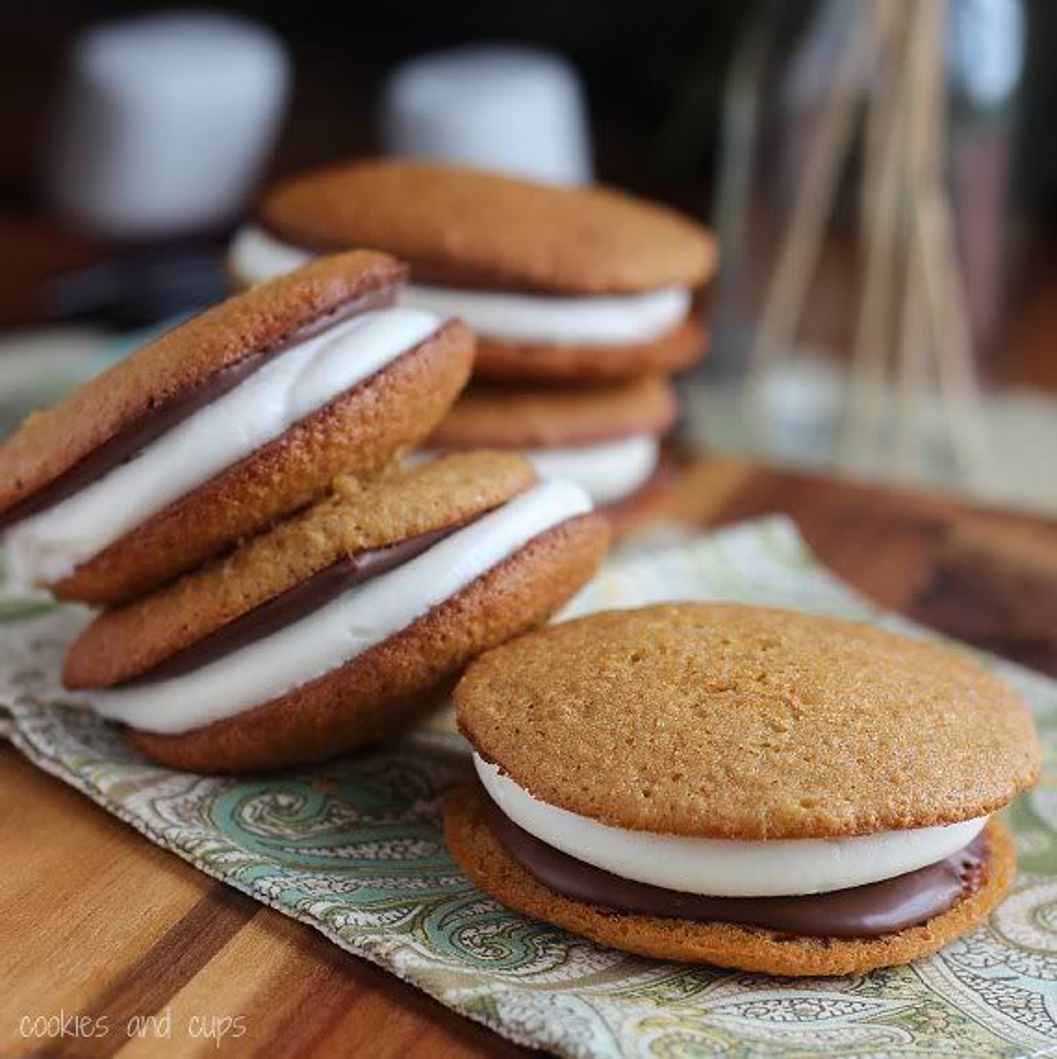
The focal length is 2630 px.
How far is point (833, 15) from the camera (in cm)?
58.0
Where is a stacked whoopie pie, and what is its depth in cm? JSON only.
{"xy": [742, 789], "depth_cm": 32.9}
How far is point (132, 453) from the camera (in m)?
0.359
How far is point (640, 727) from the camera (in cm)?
34.1
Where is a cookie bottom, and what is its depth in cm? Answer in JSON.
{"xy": [707, 933], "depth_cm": 33.5}
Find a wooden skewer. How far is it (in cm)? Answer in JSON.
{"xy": [807, 225], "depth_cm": 60.2}
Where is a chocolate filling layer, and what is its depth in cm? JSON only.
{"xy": [759, 911], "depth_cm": 33.5}
